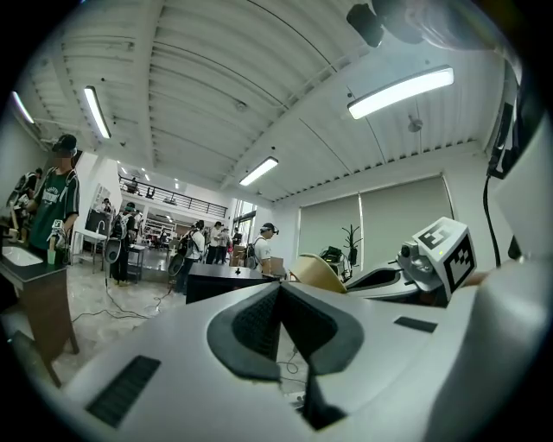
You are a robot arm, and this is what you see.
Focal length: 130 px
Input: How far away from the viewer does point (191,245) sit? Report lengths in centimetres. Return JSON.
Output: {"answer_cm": 216.7}
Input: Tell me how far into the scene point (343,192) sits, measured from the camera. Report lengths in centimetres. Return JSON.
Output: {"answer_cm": 273.0}
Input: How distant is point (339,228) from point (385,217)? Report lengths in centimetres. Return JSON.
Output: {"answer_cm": 101.9}
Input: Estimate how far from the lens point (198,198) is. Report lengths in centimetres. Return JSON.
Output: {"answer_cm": 433.3}
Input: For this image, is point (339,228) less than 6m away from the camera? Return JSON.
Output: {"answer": true}
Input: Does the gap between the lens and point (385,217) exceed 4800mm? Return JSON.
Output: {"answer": false}
